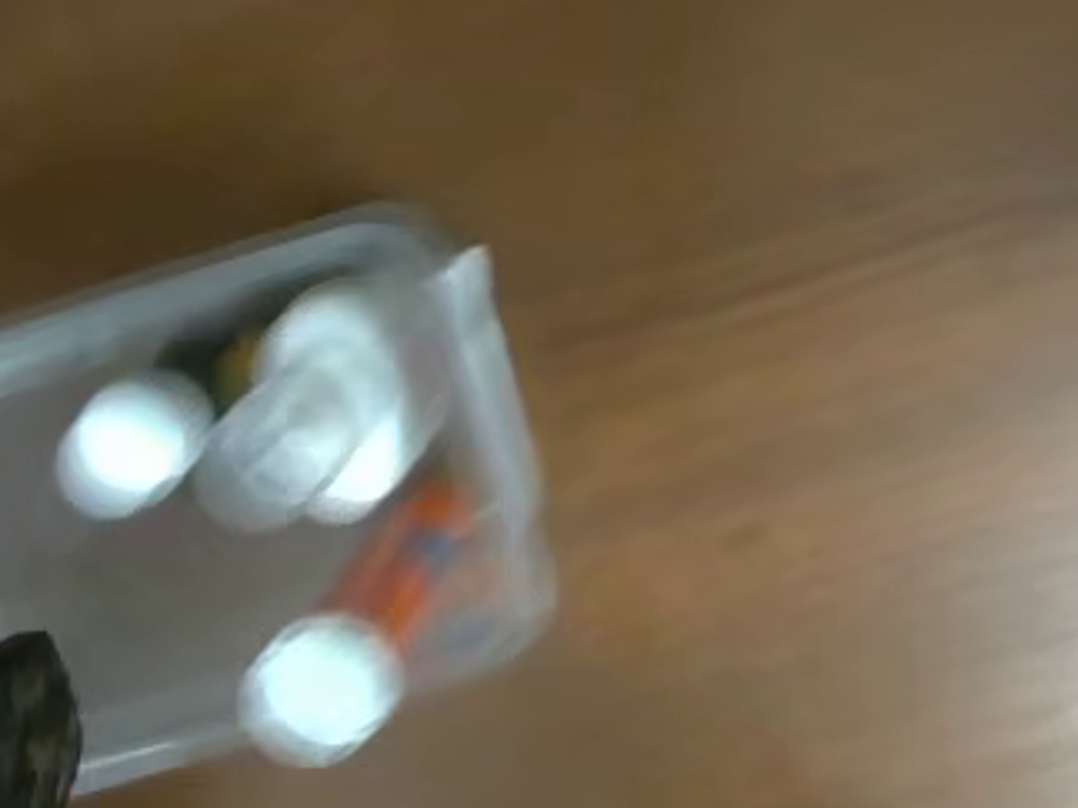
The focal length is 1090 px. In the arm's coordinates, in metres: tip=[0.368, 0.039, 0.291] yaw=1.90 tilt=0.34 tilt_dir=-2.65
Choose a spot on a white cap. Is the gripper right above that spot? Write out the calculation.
White cap: at (322, 686)
Spot straight below the gripper: (648, 319)
Error right in the picture ≈ -0.079 m
Error up in the picture ≈ -0.081 m
Picture right, in the arm's axes = (cos(yaw), sin(yaw)) = (cos(1.90), sin(1.90)) = (-0.323, 0.946)
Picture up, in the arm's axes = (-sin(yaw), cos(yaw)) = (-0.946, -0.323)
Move = error right × picture right + error up × picture up = -0.079 × (-0.323, 0.946) + (-0.081) × (-0.946, -0.323) = (0.102, -0.049) m
New position = tip + move = (0.368, 0.039) + (0.102, -0.049) = (0.470, -0.010) m
Distance to move = √(0.102² + (-0.049)²) = 0.113 m
Lined up (within 0.02 m)? 0.113 ≥ 0.02, so no
